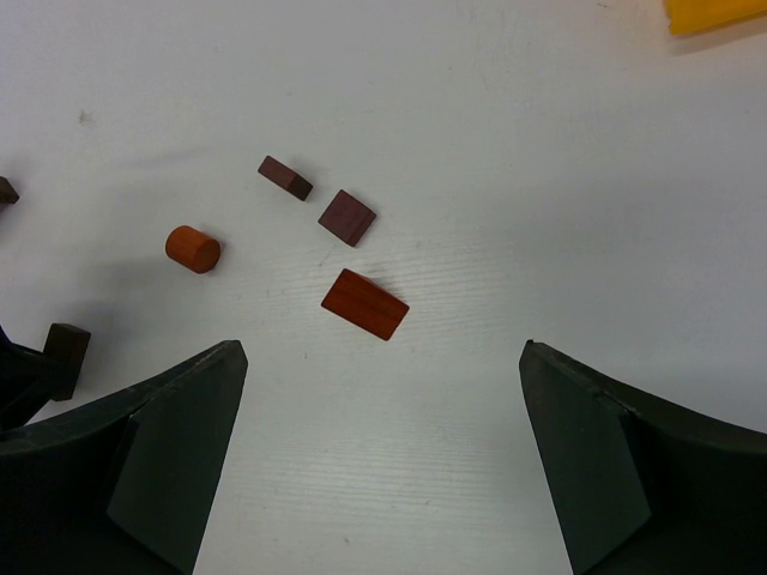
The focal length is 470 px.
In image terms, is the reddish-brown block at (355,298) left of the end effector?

Yes

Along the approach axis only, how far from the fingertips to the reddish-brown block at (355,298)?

11.5 centimetres more.

